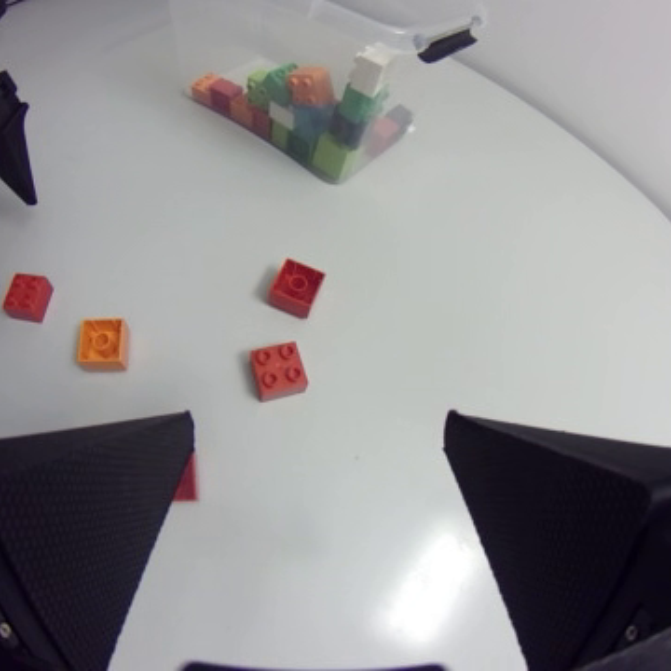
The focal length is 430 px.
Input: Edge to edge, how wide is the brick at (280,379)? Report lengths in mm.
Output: 32 mm
